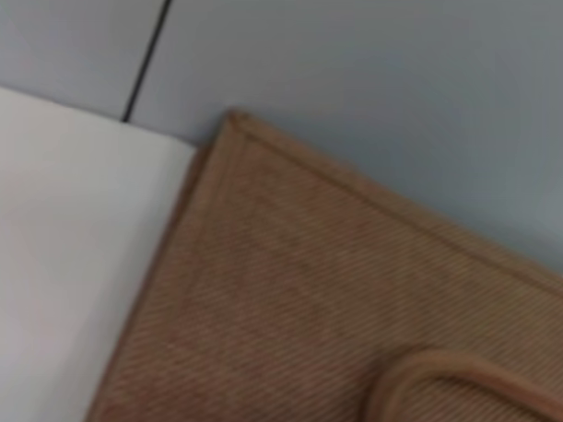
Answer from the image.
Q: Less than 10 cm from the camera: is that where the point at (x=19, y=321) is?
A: no
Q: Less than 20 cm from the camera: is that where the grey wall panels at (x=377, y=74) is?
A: no
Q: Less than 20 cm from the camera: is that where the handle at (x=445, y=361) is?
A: no
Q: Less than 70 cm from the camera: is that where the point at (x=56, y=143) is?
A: yes
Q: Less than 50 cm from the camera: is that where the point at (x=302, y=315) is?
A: yes
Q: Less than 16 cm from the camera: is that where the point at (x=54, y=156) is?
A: no
